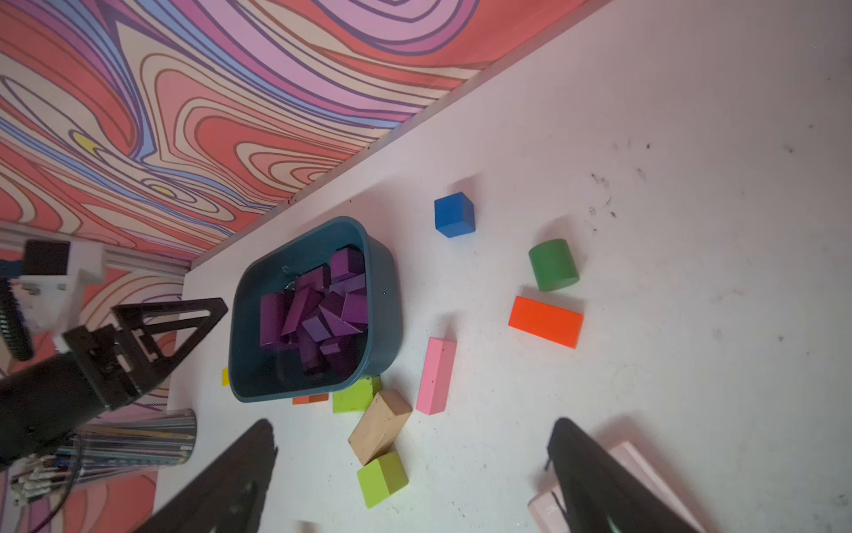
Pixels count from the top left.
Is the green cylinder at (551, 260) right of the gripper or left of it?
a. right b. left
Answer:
a
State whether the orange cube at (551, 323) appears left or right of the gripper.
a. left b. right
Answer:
b
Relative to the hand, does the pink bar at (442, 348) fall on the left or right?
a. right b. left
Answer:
a
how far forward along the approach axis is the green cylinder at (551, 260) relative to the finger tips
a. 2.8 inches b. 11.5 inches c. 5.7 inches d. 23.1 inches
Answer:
c
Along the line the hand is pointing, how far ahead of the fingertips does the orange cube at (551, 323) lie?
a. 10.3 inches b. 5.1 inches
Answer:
b
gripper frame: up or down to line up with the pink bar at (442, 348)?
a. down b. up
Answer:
a
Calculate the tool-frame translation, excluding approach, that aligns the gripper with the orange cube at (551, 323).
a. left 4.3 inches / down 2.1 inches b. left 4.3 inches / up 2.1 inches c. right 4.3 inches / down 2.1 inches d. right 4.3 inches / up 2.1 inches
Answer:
c
